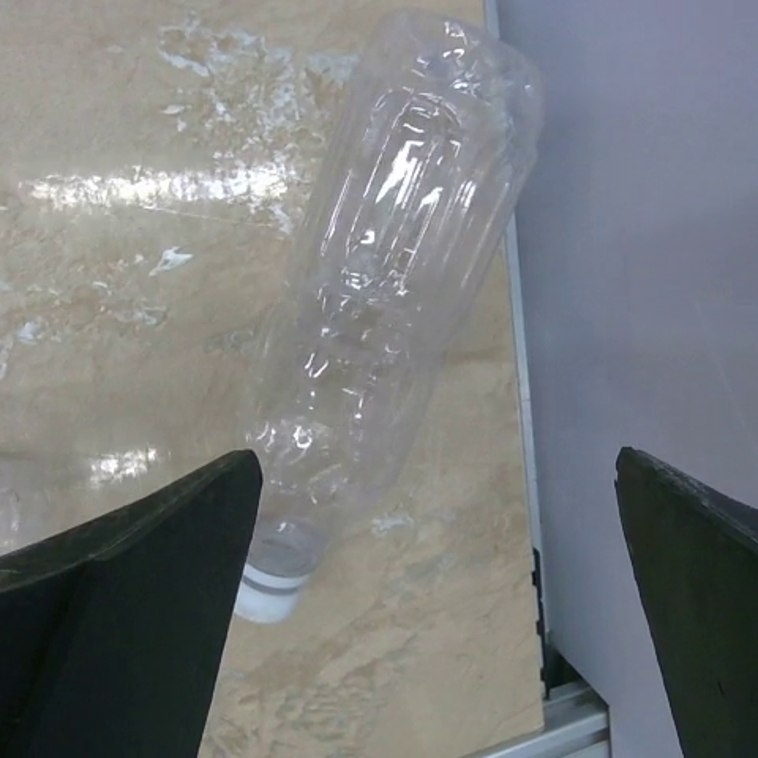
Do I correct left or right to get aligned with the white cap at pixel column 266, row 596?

That's left.

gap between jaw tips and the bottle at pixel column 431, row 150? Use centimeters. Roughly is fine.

10 centimeters, roughly.

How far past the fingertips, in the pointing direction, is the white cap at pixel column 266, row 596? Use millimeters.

5 millimeters.

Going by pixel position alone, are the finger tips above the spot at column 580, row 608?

Yes.

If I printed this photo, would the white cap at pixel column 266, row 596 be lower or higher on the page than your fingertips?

The white cap at pixel column 266, row 596 is lower in the photo.

